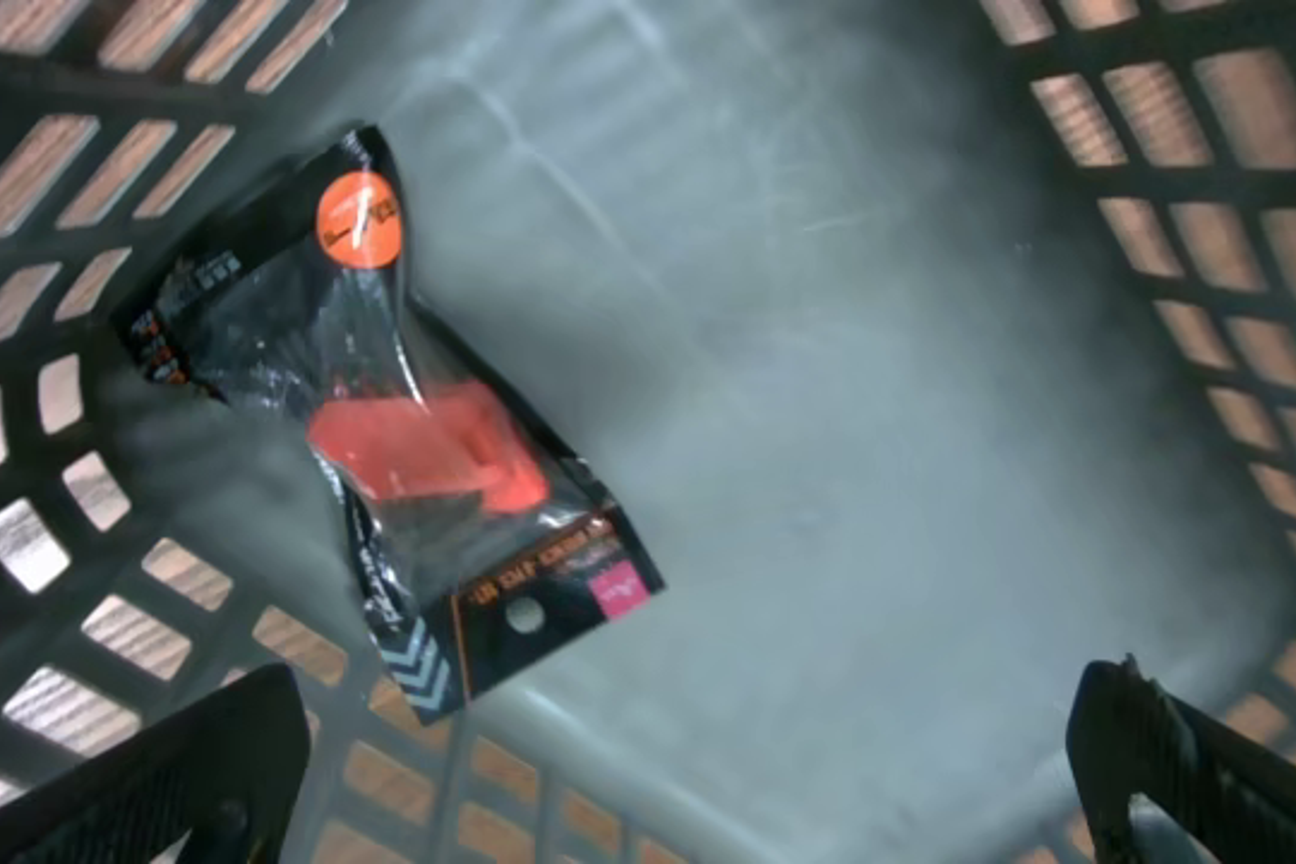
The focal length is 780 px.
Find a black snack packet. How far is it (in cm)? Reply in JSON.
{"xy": [500, 562], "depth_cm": 22.3}
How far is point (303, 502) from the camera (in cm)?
21.4
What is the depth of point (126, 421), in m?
0.188
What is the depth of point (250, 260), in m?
0.169
